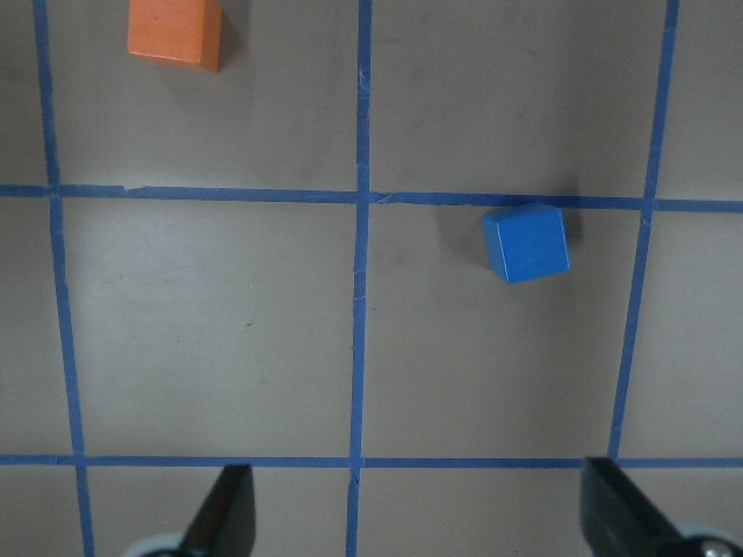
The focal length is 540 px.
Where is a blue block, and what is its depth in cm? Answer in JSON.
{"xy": [525, 237], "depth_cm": 39.7}
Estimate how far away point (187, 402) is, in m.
0.470
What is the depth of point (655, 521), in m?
0.112
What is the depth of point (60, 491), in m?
0.485
